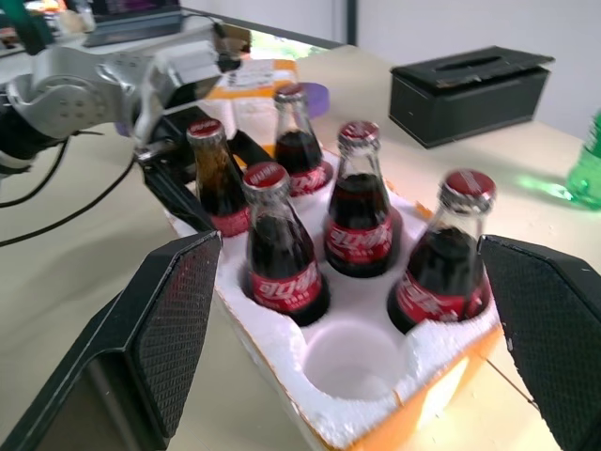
Locate the green plastic bottle located at (583, 187) first; is the black tissue box located at (447, 99) on its left or right side in the image?
Answer: left
Would the robot find the black tissue box located at (447, 99) narrow enough for its fingers, which open to 54 mm? Answer yes or no.
Answer: no
In the displayed image, does the green plastic bottle located at (583, 187) lie down or up relative to the black tissue box located at (447, 99)?
Answer: down
